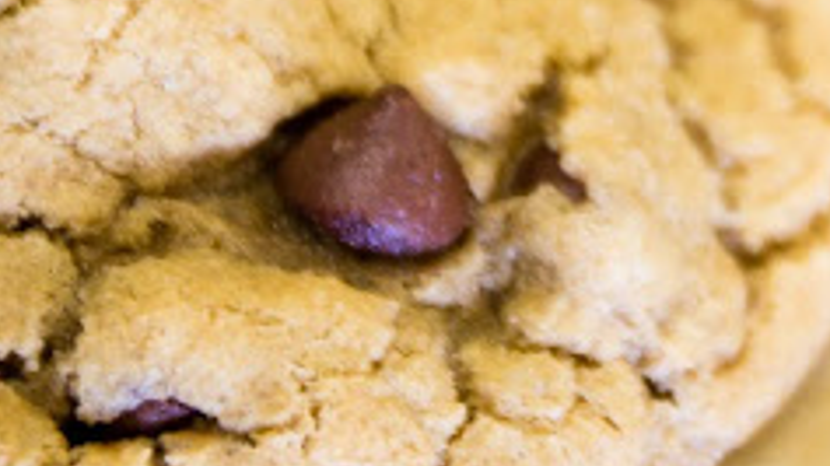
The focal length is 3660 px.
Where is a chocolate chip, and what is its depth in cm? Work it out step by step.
Position in the image: (379, 180)
Edges: (288, 148), (467, 215)
Apparent span = sqrt((467 - 288)^2 + (215 - 148)^2) = 191 px
Real span: about 1.0 cm
Distance from the camera = focal length * real span / apparent span = 3660 * 1.0 / 191 = 19.2 cm
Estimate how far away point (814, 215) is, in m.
0.210
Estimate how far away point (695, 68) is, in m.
0.210
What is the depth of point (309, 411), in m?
0.190
